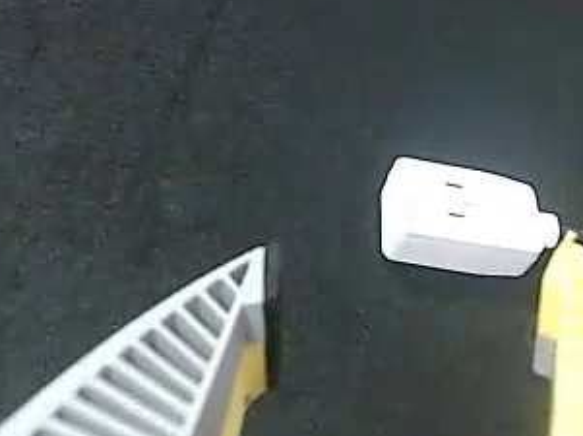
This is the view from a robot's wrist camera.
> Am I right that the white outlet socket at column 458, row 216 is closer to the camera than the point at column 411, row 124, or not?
Yes.
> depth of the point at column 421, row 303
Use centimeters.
27.4cm.
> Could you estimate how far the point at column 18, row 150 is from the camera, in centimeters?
27.7cm.
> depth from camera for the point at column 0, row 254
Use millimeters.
257mm.
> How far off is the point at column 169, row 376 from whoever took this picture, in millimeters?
104mm.
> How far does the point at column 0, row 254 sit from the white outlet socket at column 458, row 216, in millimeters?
135mm.
